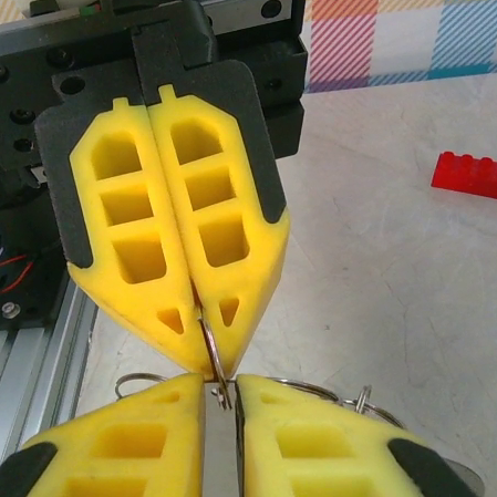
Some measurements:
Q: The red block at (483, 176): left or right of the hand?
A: right
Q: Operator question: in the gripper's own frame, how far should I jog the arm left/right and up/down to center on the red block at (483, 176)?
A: Right 9.4 inches; down 2.1 inches
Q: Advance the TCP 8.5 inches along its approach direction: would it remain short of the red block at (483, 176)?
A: Yes
